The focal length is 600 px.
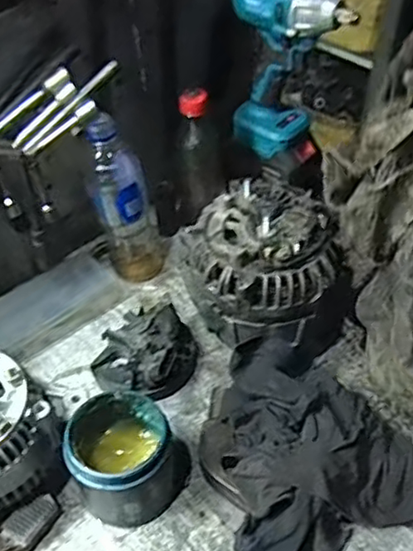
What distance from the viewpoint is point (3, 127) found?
60.1cm

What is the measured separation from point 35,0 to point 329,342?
455 millimetres

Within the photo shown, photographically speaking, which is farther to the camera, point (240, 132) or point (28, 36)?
point (240, 132)

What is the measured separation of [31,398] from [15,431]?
3.3cm

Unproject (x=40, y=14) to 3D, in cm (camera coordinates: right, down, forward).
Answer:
(-15.4, -24.1, 59.9)

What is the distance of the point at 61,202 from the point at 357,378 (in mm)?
405

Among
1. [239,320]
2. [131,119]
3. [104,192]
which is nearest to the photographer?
[239,320]

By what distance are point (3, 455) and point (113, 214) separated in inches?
12.06

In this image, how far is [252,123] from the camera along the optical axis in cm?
78.7

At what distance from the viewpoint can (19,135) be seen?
0.58 meters

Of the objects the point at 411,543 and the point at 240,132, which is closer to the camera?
the point at 411,543

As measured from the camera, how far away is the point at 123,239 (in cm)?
72.8

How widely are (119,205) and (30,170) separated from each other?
0.11 metres

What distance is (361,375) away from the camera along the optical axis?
2.153 ft

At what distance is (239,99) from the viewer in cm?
83.0

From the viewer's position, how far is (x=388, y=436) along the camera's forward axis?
55.5 cm

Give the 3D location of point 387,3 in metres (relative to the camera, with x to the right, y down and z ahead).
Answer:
(0.427, -0.632, 1.477)

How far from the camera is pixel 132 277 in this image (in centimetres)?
75.7

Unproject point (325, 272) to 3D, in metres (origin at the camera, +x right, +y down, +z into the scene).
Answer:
(0.114, -0.003, 0.572)

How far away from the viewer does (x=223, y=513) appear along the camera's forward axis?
1.796ft

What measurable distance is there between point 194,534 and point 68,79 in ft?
1.44

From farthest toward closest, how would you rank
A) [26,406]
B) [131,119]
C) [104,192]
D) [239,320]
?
[131,119]
[104,192]
[239,320]
[26,406]
